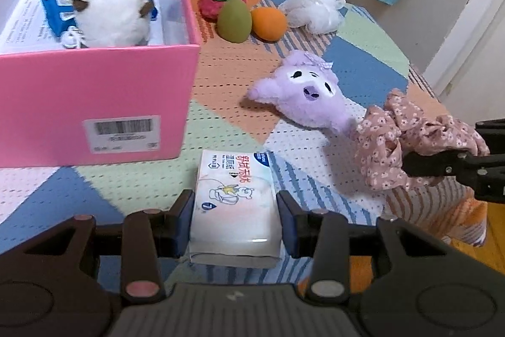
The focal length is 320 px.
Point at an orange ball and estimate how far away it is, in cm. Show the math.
Position in the image: (268, 24)
Opposite edges: (268, 6), (271, 43)
Size in the image = sqrt((271 - 268)^2 + (43 - 6)^2) = 37 px
Actual size: about 4.5 cm
Depth = focal length * actual size / size in the image = 320 * 4.5 / 37 = 38.9 cm
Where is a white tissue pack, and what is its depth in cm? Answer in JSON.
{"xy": [235, 201], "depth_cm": 14.8}
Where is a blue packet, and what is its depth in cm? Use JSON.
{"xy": [58, 16], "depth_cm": 29.4}
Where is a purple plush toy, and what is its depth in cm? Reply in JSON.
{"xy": [303, 93], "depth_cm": 27.7}
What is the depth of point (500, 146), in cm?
18.9
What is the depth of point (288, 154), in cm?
27.2
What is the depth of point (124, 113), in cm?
18.7
